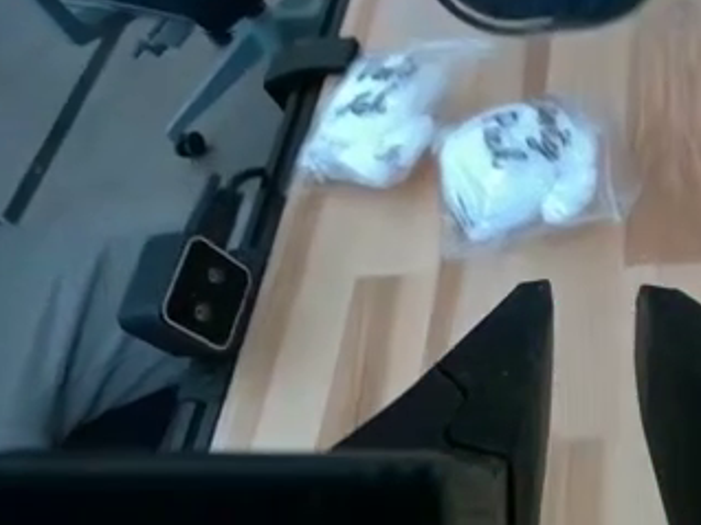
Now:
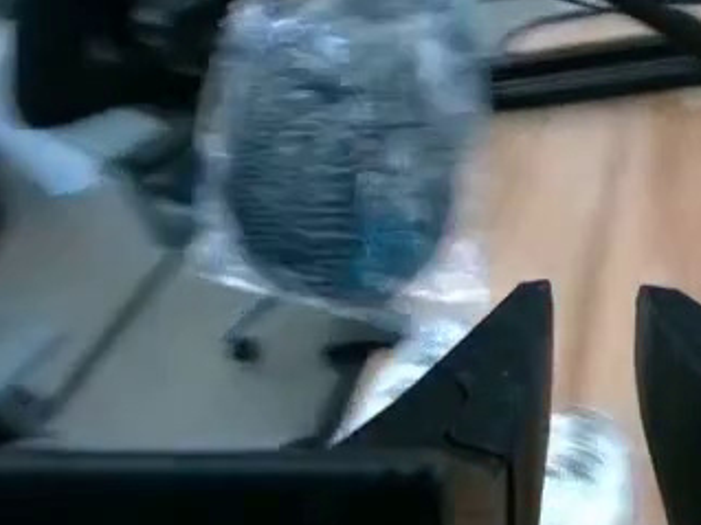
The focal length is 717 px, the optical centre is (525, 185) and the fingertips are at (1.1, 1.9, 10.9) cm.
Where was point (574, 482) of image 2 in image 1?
[539, 159]
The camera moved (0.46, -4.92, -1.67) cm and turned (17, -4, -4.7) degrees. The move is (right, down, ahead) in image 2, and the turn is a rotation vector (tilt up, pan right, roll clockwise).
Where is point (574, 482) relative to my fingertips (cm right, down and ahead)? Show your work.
Match in image 1: (539, 159)
Lens distortion: small
Corrected for the turn = (539, 159) rotated by (-17, 4, 4.7) degrees = (584, 380)
Disparity in y = 380 − 482 = -102 px
Pixels from centre = 380 − 185 = 195 px
Depth = (focal length × move down − pixels from centre × move ahead) / disparity = (717 × (-4.92) − 195 × (-1.67)) / (-102) = (-3527.64 − (-325.65)) / (-102) = -3201.99 / (-102) = 31.4 cm
Right of the camera = (x − centre x) × depth / focal length = (574 − 525) × 31.4 / 717 = 2.1 cm
Down from the camera = (y − centre y) × depth / focal length = (482 − 185) × 31.4 / 717 = 13.0 cm
Offset = (right, down, depth) − fingertips = (2.1, 13.0, 31.4) − (1.1, 1.9, 10.9) = (1.0, 11.1, 20.5) cm
Would the fingertips close on that exact spot? no
